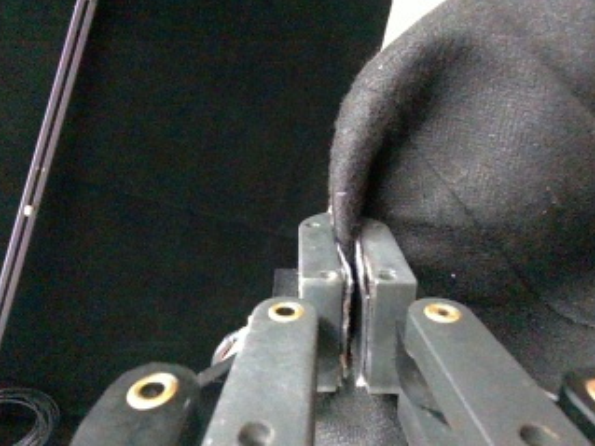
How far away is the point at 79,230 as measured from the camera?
1.102 m

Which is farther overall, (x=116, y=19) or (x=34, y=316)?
(x=34, y=316)

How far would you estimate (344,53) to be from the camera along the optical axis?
4.025ft

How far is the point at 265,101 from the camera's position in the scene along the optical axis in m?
1.186

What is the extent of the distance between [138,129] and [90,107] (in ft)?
0.403

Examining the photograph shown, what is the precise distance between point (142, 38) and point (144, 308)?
2.519ft

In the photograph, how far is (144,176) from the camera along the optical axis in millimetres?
1124

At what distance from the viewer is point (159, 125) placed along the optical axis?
3.596 feet

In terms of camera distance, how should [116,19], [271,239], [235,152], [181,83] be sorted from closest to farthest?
[116,19] → [181,83] → [235,152] → [271,239]

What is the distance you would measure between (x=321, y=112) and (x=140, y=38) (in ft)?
1.782

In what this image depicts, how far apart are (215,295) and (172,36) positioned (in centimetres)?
77.5

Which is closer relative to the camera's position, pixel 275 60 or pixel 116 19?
pixel 116 19

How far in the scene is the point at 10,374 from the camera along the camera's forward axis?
45.67 inches

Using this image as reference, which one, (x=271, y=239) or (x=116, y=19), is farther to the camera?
(x=271, y=239)

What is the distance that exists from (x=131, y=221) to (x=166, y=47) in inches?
18.76

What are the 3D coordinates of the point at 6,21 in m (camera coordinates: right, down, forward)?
(-0.630, -0.437, 0.882)

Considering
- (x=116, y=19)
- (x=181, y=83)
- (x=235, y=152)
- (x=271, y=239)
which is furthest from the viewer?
(x=271, y=239)

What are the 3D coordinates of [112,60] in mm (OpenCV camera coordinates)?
(-454, -400, 1000)

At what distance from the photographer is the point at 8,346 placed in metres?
1.130

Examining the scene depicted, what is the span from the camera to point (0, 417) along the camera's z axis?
3.849ft

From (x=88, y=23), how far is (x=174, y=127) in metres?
0.305

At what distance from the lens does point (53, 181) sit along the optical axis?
3.395ft

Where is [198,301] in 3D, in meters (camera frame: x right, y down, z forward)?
(-0.318, 0.253, 1.315)
